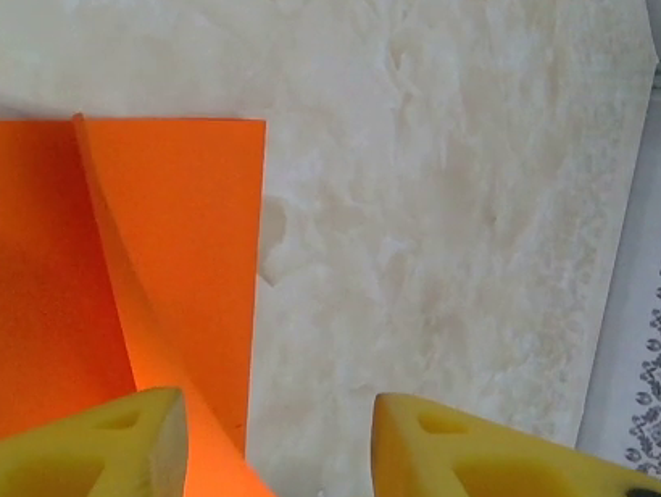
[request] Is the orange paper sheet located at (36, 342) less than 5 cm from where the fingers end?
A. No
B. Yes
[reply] A.
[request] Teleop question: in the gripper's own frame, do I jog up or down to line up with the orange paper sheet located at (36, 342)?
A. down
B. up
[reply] A.
